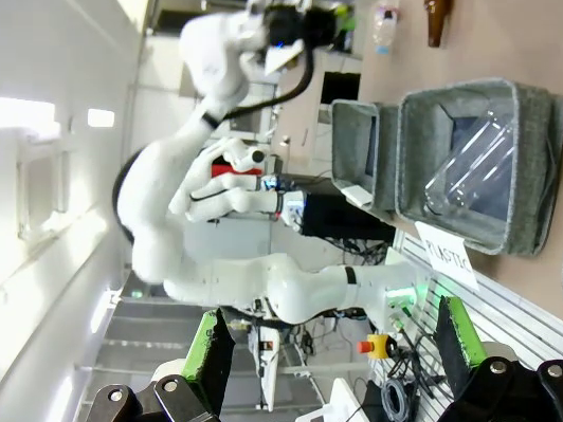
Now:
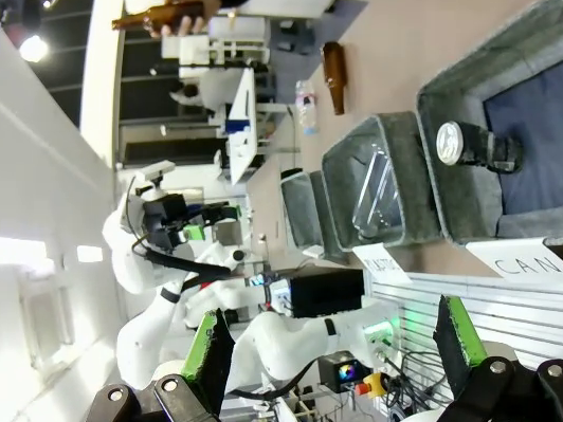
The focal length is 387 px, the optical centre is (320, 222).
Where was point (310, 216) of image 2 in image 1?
[357, 147]
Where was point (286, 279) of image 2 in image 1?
[302, 192]
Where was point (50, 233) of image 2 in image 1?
[62, 95]
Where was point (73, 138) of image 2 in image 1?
out of view
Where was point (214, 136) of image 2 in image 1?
hidden
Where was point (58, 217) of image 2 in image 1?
[74, 78]
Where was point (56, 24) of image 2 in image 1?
out of view
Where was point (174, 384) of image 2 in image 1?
on the gripper
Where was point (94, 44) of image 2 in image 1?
out of view
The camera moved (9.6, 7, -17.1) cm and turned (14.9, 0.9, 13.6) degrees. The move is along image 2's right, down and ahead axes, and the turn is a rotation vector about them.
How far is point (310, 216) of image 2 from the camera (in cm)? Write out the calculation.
Same point in image 1: (357, 147)
Lens distortion: small
With the camera's turn undone = (357, 147) rotated by (-14.9, -0.9, -13.6) degrees = (344, 242)
Shift in x = 344 - 310 = 34 px
Pixels from centre = 344 - 320 = 24 px
Depth = (focal length * move right - pixels from centre * move ahead) / shift = (387 * 9.6 - 24 * (-17.1)) / 34 = (3715.2 - (-410.4)) / 34 = 4125.6 / 34 = 121.3 cm
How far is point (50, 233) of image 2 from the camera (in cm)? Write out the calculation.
Same point in image 1: (62, 95)
Lens distortion: too large to triangulate
Depth ~ 291.8 cm
